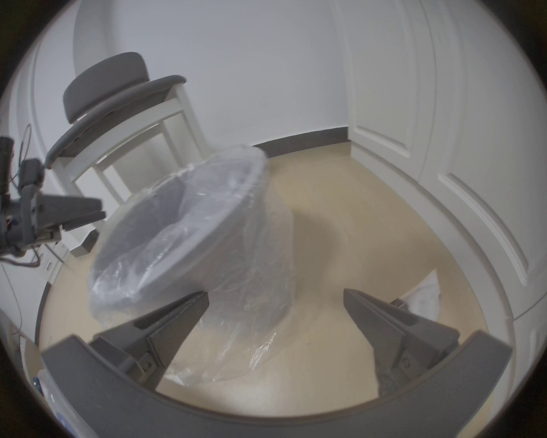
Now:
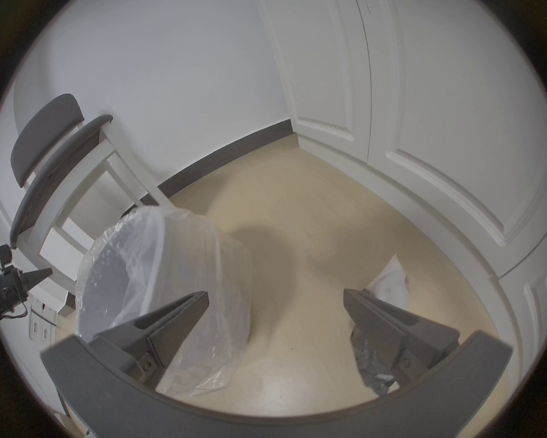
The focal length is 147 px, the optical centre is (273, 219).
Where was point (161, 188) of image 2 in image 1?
hidden
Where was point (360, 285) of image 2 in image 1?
[393, 294]
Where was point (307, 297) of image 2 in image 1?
[337, 295]
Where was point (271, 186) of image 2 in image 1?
[319, 185]
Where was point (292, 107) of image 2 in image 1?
[352, 114]
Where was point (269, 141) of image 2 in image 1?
[322, 144]
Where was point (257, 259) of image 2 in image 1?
[293, 247]
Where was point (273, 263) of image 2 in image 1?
[309, 254]
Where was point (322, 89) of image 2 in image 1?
[387, 103]
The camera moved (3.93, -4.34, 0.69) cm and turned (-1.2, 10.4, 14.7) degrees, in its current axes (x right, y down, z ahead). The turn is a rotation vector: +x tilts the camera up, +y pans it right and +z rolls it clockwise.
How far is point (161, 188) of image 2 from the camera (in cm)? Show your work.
Same point in image 1: hidden, so can't triangulate
Estimated depth ≈ 68.2 cm
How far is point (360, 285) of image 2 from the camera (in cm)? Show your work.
Same point in image 1: (393, 294)
Lens distortion: too large to triangulate
Estimated depth ≈ 24.6 cm
